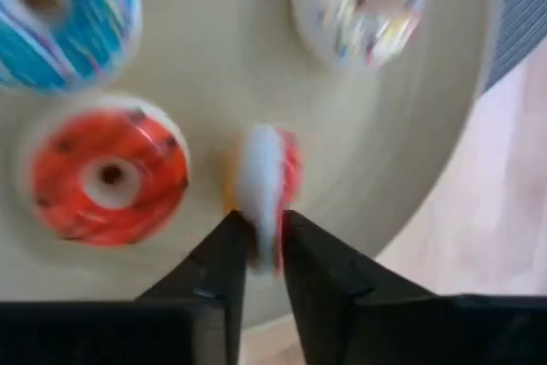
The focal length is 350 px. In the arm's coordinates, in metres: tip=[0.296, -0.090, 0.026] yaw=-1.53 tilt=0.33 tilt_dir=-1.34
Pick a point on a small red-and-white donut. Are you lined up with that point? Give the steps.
Small red-and-white donut: pixel (264, 193)
Spot straight below the gripper: (239, 196)
Error right in the image ≈ -0.005 m, after correcting for the viewing angle (in raw pixels, the point is right of the landing spot)
Error up in the image ≈ 0.016 m
Image right, in the arm's axes = (cos(yaw), sin(yaw)) = (cos(-1.53), sin(-1.53)) = (0.041, -0.999)
Image up, in the arm's axes = (-sin(yaw), cos(yaw)) = (0.999, 0.041)
Move = error right · image right + error up · image up = -0.005 · (0.041, -0.999) + 0.016 · (0.999, 0.041) = (0.016, 0.006) m
Goal = tip + move = (0.296, -0.090) + (0.016, 0.006) = (0.312, -0.084) m
Distance to move = √(0.016² + 0.006²) = 0.017 m
Lined up (within 0.02 m)? 0.017 < 0.02, so yes
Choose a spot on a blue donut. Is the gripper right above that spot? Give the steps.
Blue donut: pixel (29, 20)
Spot straight below the gripper: (239, 196)
Error right in the image ≈ -0.060 m
Error up in the image ≈ 0.059 m
Image right, in the arm's axes = (cos(yaw), sin(yaw)) = (cos(-1.53), sin(-1.53)) = (0.041, -0.999)
Image up, in the arm's axes = (-sin(yaw), cos(yaw)) = (0.999, 0.041)
Move = error right · image right + error up · image up = -0.060 · (0.041, -0.999) + 0.059 · (0.999, 0.041) = (0.056, 0.062) m
Goal = tip + move = (0.296, -0.090) + (0.056, 0.062) = (0.352, -0.028) m
Distance to move = √(0.056² + 0.062²) = 0.084 m
Lined up (within 0.02 m)? 0.084 ≥ 0.02, so no
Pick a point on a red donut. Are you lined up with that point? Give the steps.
Red donut: pixel (109, 176)
Spot straight below the gripper: (239, 196)
Error right in the image ≈ -0.046 m
Error up in the image ≈ 0.019 m
Image right, in the arm's axes = (cos(yaw), sin(yaw)) = (cos(-1.53), sin(-1.53)) = (0.041, -0.999)
Image up, in the arm's axes = (-sin(yaw), cos(yaw)) = (0.999, 0.041)
Move = error right · image right + error up · image up = -0.046 · (0.041, -0.999) + 0.019 · (0.999, 0.041) = (0.017, 0.047) m
Goal = tip + move = (0.296, -0.090) + (0.017, 0.047) = (0.313, -0.043) m
Distance to move = √(0.017² + 0.047²) = 0.050 m
Lined up (within 0.02 m)? 0.050 ≥ 0.02, so no
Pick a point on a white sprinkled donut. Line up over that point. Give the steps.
White sprinkled donut: pixel (358, 16)
Spot straight below the gripper: (239, 196)
Error right in the image ≈ 0.035 m
Error up in the image ≈ 0.066 m
Image right, in the arm's axes = (cos(yaw), sin(yaw)) = (cos(-1.53), sin(-1.53)) = (0.041, -0.999)
Image up, in the arm's axes = (-sin(yaw), cos(yaw)) = (0.999, 0.041)
Move = error right · image right + error up · image up = 0.035 · (0.041, -0.999) + 0.066 · (0.999, 0.041) = (0.067, -0.032) m
Goal = tip + move = (0.296, -0.090) + (0.067, -0.032) = (0.363, -0.122) m
Distance to move = √(0.067² + (-0.032)²) = 0.074 m
Lined up before moving (within 0.02 m)? 0.074 ≥ 0.02, so no
